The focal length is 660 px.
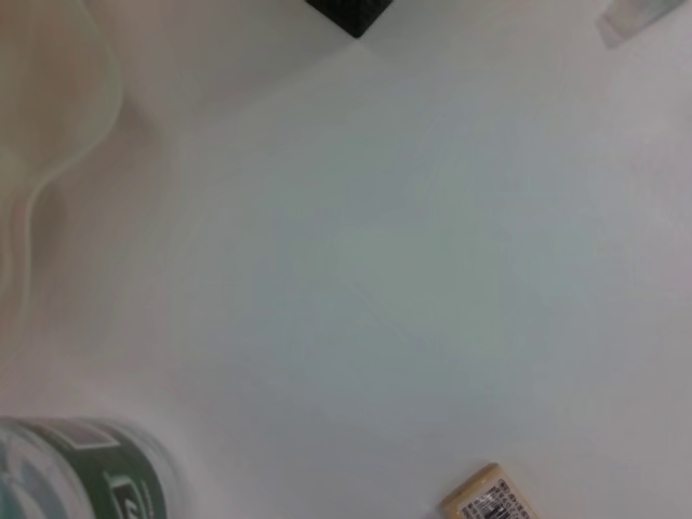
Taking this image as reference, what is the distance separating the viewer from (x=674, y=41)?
0.25 m

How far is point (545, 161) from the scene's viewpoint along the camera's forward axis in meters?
0.24

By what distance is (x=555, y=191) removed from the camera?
23.4cm

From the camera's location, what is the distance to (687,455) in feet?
0.69

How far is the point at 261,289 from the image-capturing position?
22.5 centimetres

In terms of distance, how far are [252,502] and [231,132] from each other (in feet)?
0.42

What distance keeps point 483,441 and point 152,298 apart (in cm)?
11.9

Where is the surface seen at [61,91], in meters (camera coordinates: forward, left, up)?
(0.225, 0.094, 0.058)

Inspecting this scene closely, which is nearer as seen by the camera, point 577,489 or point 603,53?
point 577,489

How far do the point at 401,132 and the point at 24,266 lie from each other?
14.0 centimetres

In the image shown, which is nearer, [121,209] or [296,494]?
[296,494]

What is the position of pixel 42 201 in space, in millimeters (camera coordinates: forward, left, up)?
(233, 103, 21)

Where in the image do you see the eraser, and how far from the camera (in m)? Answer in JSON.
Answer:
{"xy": [489, 501], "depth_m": 0.205}

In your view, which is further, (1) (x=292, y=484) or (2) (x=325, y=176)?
(2) (x=325, y=176)

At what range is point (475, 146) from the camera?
9.37 inches

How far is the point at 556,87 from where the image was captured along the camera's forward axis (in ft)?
0.80

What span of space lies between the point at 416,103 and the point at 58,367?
15.5cm

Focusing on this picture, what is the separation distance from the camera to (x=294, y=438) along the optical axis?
213mm
